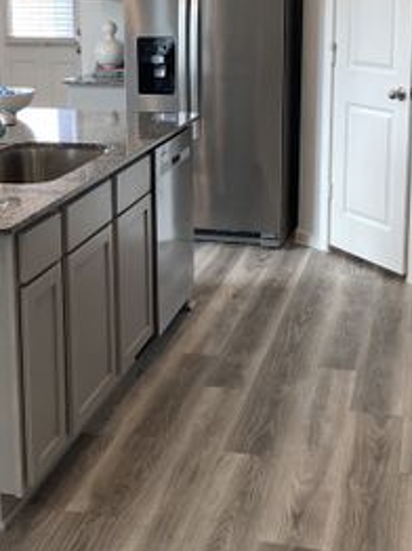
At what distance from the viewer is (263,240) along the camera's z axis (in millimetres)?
5504

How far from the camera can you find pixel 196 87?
5.32 metres

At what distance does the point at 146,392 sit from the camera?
3.64 meters

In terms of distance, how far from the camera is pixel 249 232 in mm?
5526

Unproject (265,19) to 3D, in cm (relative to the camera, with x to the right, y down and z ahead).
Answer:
(33, -141, 508)

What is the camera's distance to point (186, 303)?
4.43 m

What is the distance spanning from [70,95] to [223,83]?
1174mm

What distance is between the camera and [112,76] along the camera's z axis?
5.80m

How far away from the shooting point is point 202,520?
9.23 ft

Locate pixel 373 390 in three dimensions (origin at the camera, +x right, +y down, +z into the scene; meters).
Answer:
(0.64, 0.43, 3.67)

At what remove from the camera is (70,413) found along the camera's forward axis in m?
2.99

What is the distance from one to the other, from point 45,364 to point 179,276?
4.90 ft

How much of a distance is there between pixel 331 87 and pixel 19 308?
3.12 meters

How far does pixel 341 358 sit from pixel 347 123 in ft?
5.47

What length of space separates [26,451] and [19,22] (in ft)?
18.1

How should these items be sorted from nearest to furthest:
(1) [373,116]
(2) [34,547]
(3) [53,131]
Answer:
(2) [34,547], (3) [53,131], (1) [373,116]

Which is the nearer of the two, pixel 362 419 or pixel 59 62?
pixel 362 419

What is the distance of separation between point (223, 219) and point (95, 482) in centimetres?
273

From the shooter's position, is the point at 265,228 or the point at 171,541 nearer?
the point at 171,541

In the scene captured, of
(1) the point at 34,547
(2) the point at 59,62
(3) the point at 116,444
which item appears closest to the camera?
(1) the point at 34,547

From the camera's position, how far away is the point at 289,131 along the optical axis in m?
5.44

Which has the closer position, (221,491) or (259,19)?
(221,491)

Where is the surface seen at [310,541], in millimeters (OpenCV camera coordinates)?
(287, 734, 2716)
